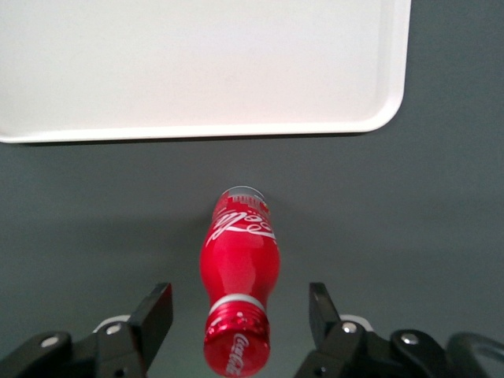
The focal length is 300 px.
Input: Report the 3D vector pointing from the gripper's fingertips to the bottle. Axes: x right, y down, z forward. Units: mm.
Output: 2, -18, 7
